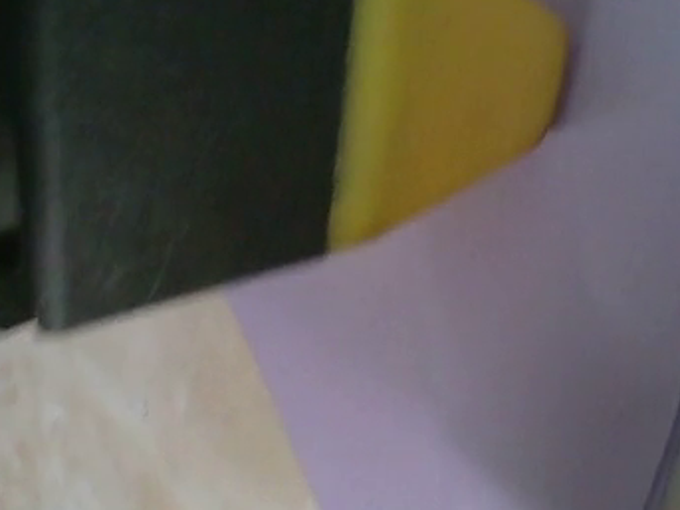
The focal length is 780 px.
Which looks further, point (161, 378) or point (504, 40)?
point (161, 378)

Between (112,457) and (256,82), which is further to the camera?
(112,457)

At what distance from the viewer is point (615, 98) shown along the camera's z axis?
104 millimetres

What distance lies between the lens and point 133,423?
17.9 centimetres

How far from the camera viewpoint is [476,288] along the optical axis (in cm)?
11.8

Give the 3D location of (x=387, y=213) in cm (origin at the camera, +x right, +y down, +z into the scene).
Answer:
(0.5, -0.4, 8.6)

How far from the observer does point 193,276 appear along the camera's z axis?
0.08 m

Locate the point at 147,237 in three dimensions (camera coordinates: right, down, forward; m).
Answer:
(-0.020, -0.002, 0.082)

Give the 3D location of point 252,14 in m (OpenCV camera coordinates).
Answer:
(-0.008, -0.023, 0.076)

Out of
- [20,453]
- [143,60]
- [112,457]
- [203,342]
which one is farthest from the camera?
[20,453]

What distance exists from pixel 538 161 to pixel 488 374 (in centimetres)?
3.1

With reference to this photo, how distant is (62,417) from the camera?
20.1 centimetres

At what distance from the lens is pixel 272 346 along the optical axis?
14.7 centimetres

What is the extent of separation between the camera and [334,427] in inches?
5.43

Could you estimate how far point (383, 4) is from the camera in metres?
0.08

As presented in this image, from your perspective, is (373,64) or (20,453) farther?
(20,453)

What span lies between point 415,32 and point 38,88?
0.122 feet

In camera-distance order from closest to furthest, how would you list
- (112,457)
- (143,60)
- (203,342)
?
(143,60)
(203,342)
(112,457)

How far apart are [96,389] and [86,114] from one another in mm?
128

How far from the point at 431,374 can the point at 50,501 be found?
0.452 ft

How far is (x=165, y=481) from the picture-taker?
0.566 feet

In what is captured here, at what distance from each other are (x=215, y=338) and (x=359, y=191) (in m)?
0.08
